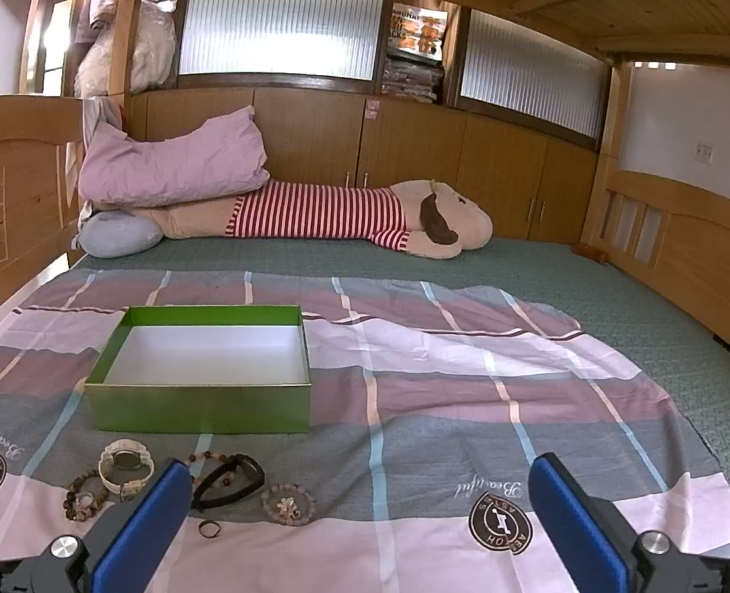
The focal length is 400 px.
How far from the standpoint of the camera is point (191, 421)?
417 millimetres

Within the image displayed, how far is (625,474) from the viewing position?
0.423 m

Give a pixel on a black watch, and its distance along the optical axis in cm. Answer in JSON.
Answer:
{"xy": [230, 483], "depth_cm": 37.2}

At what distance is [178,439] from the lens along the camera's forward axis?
41.5cm

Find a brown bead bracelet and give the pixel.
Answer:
(83, 499)

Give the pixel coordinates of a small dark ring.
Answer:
(209, 529)

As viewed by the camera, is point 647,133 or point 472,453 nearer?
point 472,453

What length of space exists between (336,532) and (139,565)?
316mm

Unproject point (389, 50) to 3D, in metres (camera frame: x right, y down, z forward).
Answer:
(0.099, -1.020, 1.440)

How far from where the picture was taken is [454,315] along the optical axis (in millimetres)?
812

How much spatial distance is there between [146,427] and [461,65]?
59.62 inches

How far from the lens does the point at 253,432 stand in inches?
17.41

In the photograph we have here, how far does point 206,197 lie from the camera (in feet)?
3.389

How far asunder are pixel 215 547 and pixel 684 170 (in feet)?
5.661

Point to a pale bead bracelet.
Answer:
[289, 503]

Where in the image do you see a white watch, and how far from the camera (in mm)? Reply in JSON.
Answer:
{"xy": [125, 465], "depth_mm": 360}

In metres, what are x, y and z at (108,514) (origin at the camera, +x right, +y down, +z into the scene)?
(-0.059, 0.048, 0.068)

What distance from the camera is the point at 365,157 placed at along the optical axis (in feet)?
4.495

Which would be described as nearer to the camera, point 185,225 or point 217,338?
point 217,338

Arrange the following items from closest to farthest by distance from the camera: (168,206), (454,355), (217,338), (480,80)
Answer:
(217,338)
(454,355)
(168,206)
(480,80)

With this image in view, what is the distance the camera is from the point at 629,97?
4.385 feet

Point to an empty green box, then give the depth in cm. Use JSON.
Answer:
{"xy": [199, 406], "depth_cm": 41.1}

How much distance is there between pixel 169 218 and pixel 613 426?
3.803ft
